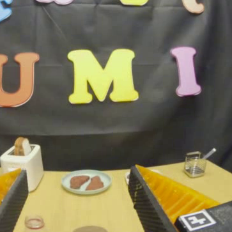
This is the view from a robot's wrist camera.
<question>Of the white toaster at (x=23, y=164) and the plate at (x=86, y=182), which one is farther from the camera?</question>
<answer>plate</answer>
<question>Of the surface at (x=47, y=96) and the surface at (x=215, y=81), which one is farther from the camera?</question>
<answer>surface at (x=215, y=81)</answer>
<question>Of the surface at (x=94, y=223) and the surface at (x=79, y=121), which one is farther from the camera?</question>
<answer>surface at (x=79, y=121)</answer>
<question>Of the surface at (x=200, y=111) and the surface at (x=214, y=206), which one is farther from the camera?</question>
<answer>surface at (x=200, y=111)</answer>
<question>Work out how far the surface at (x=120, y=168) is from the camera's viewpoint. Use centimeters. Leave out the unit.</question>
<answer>107.4</answer>
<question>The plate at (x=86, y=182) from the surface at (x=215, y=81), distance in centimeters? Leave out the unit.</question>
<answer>96.0</answer>
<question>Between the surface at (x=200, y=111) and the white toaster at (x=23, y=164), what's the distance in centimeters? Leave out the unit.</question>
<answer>96.2</answer>
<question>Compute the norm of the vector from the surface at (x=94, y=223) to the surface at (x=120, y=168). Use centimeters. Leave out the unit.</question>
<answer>54.0</answer>
